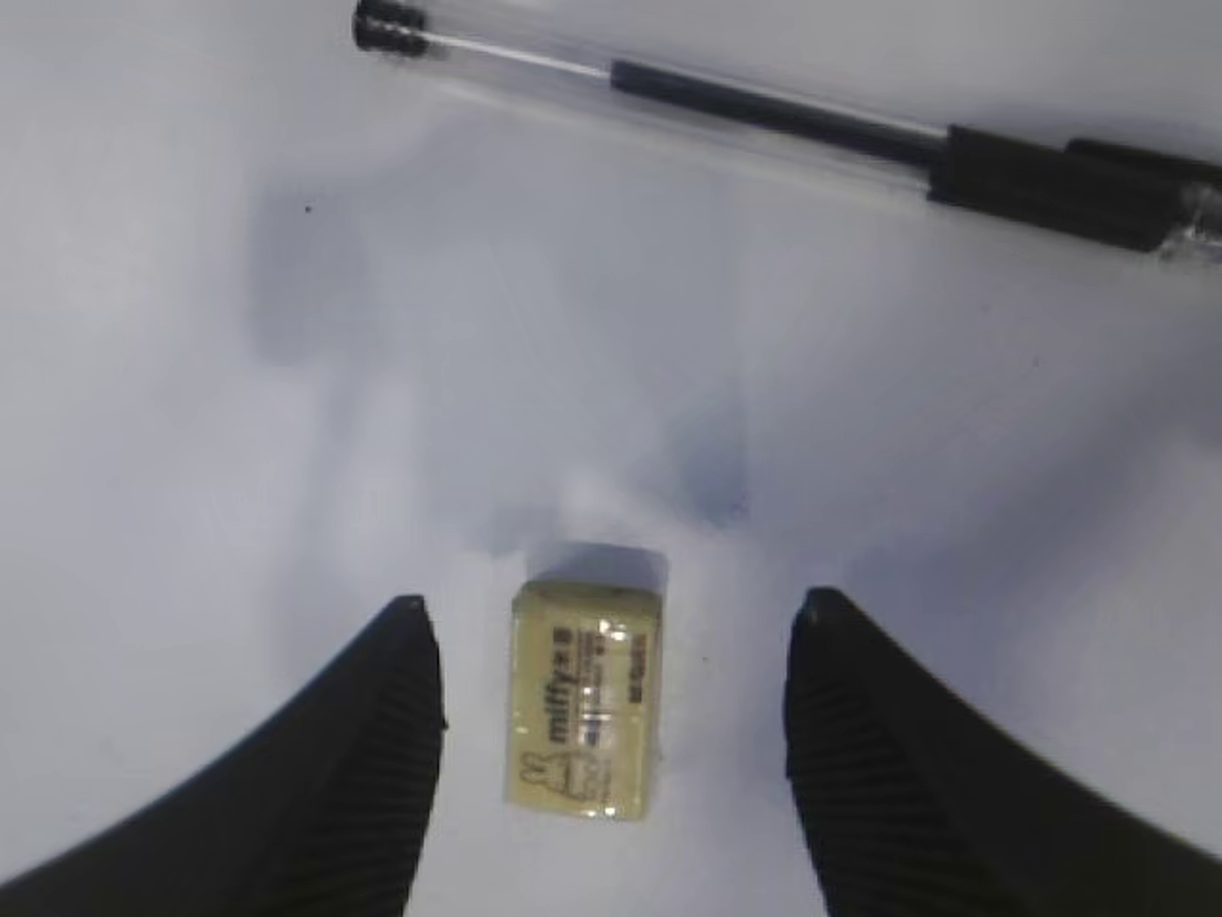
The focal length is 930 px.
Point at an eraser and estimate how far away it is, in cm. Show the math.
Position in the image: (583, 696)
Endpoints: (579, 815), (589, 586)
Apparent size = sqrt((589 - 579)**2 + (815 - 586)**2) = 229 px
Physical size ~ 3.4 cm
Depth = focal length * physical size / apparent size = 930 * 3.4 / 229 = 13.8 cm
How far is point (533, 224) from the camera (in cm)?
13.9
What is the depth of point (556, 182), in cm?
13.7
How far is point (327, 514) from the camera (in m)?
0.152
